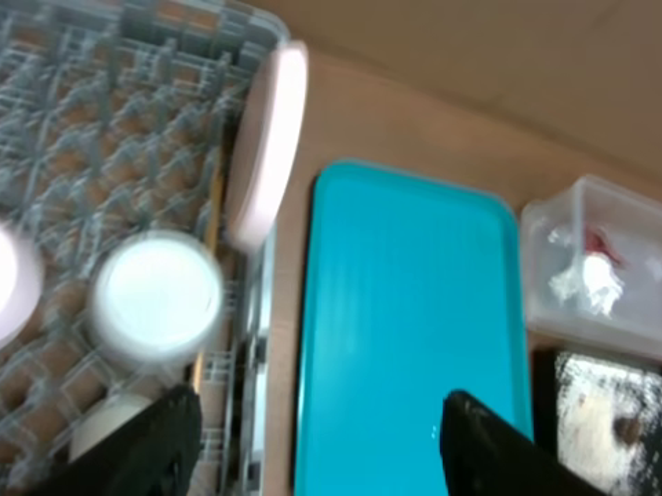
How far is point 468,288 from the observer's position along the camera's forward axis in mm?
588

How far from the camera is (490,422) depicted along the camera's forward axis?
0.08 meters

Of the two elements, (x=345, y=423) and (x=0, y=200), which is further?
(x=345, y=423)

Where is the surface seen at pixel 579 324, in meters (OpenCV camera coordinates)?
(0.317, 0.098, 0.571)

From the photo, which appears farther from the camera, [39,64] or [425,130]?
[425,130]

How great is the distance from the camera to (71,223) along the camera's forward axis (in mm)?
422

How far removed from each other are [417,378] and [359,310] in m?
0.10

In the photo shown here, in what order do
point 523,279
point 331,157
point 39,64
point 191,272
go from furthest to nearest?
point 523,279
point 331,157
point 39,64
point 191,272

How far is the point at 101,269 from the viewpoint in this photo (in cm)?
34.6

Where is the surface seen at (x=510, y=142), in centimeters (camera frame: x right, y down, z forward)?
(27.9, -16.3, 69.7)

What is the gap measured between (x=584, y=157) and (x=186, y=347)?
0.71 metres

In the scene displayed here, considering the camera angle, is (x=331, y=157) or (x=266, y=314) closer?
(x=266, y=314)

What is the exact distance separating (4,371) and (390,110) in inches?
20.85

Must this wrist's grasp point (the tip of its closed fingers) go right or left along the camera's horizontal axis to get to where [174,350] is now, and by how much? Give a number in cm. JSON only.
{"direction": "left", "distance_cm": 12.0}

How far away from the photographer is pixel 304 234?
522 mm

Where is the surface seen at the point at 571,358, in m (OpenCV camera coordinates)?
(0.334, 0.154, 0.622)

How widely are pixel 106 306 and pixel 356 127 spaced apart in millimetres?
386

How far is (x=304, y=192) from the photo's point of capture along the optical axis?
53.7 centimetres

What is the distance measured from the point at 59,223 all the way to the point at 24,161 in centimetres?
7.0

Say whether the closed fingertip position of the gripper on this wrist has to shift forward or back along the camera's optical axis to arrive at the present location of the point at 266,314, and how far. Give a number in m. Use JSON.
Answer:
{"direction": "forward", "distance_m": 0.285}

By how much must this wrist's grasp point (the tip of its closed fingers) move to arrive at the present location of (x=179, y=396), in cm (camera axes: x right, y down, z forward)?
(-2.6, -0.6, -1.1)

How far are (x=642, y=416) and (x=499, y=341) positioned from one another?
26.4 centimetres

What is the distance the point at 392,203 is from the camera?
57.9 centimetres

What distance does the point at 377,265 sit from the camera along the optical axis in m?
0.55

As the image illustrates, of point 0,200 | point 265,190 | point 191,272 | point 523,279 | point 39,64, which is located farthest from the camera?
point 523,279

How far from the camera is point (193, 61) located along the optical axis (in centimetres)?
49.1

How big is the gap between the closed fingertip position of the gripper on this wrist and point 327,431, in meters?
0.41
